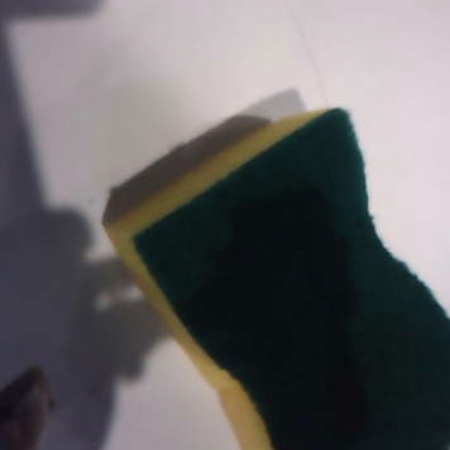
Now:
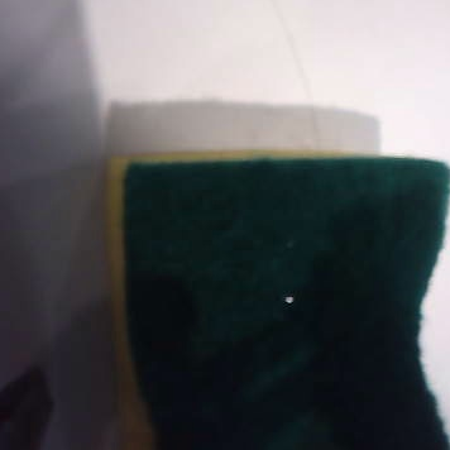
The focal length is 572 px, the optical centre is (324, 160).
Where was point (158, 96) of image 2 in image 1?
[233, 106]
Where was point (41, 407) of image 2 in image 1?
on the gripper
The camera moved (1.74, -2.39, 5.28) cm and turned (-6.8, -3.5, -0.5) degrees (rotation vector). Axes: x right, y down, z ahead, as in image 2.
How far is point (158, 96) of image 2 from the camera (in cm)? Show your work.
Same point in image 1: (233, 106)
Lens distortion: small
Without the rotation = (233, 106) rotated by (6.8, 3.5, 0.5) degrees = (268, 36)
Shift in x = 268 - 158 = 110 px
Pixels from centre = 268 - 324 = -56 px
Depth = (focal length × move right - pixels from centre × move ahead) / shift = (572 × 1.74 - (-56) × 5.28) / 110 = (995.28 - (-295.68)) / 110 = 1290.96 / 110 = 11.7 cm
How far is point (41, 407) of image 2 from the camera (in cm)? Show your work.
Same point in image 1: it moves with the camera, so can't triangulate
Depth by eye ≈ 9.4 cm
